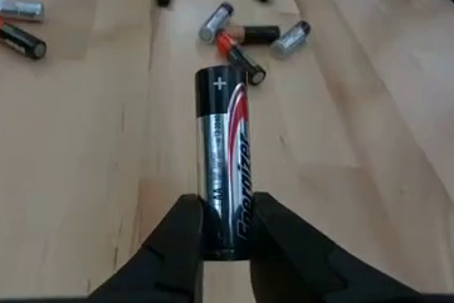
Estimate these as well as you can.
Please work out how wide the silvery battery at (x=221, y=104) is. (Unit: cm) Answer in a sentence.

The breadth of the silvery battery at (x=221, y=104) is about 1.3 centimetres.

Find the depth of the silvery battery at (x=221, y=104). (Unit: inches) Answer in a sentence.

From the viewpoint of this photo, the silvery battery at (x=221, y=104) is 4.3 inches away.

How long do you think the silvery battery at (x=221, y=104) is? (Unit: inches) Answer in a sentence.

Lengthwise, the silvery battery at (x=221, y=104) comes in at around 2.0 inches.

